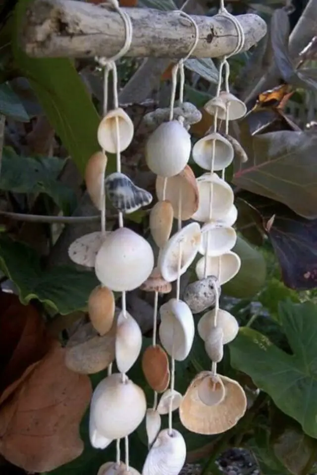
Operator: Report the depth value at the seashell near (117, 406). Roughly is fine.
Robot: 23 inches
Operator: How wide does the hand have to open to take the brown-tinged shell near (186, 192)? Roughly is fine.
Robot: 1 inch
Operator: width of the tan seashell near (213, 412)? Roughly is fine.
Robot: 2 inches
